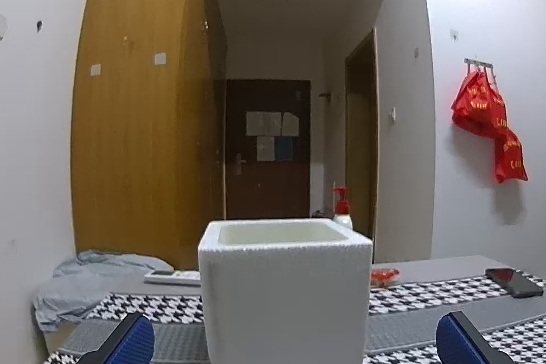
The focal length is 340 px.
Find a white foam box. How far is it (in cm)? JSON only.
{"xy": [283, 285], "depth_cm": 32.8}
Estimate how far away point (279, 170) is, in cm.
417.8
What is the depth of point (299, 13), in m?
3.087
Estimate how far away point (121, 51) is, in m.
1.441
